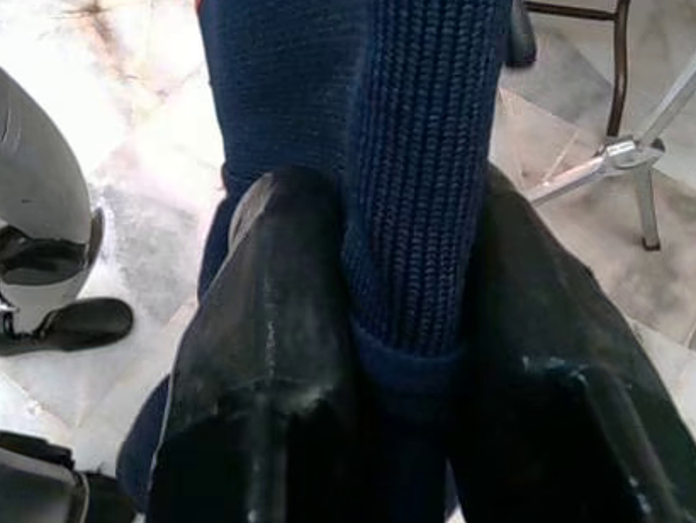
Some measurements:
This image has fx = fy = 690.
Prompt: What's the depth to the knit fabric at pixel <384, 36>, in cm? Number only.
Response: 6.0

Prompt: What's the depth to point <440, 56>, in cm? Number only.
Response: 5.9

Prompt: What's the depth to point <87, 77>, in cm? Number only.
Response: 104.1

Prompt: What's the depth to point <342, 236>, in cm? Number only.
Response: 7.0

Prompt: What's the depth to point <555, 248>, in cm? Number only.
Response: 7.0

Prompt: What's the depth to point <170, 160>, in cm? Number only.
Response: 101.6

